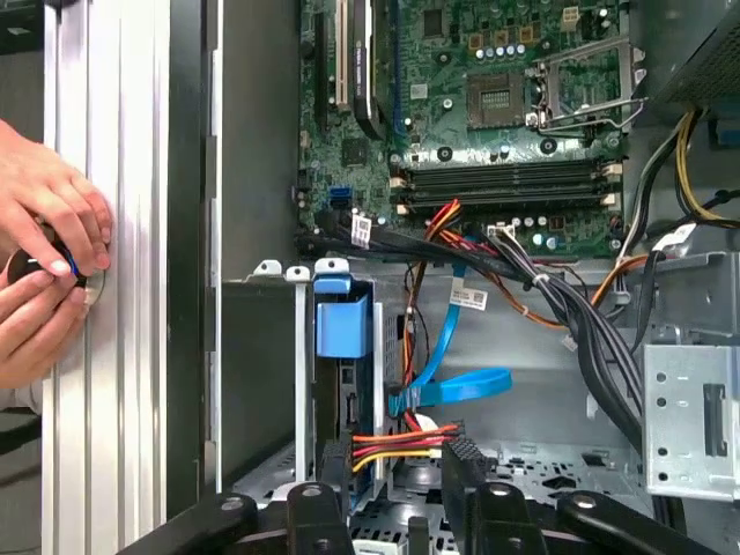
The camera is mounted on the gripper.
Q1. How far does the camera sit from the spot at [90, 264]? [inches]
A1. It's roughly 16.5in from the lens.

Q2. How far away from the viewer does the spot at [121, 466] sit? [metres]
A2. Close to 0.440m.

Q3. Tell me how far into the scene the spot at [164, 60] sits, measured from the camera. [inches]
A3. It's about 17.3in away.

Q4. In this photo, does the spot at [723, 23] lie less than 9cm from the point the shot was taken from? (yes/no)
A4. No

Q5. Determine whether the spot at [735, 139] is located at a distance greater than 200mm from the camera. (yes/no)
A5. Yes

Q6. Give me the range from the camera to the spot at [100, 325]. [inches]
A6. 17.7in or so.

